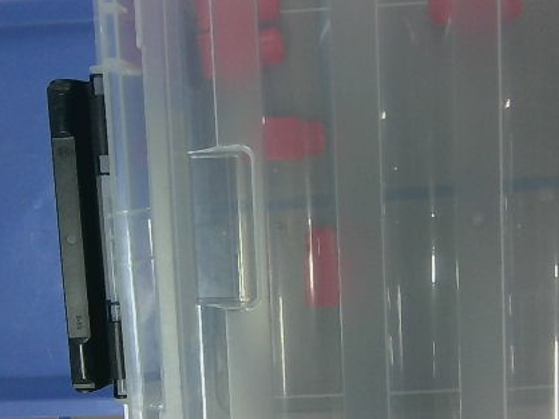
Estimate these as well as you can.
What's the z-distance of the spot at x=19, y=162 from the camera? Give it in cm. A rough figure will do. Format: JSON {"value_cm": 49}
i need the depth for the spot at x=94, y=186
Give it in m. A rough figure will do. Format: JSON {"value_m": 0.34}
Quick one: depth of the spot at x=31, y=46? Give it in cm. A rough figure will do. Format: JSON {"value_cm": 49}
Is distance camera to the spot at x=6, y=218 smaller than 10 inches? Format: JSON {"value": false}
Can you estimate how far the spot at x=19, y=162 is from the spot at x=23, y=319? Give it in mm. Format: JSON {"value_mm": 127}
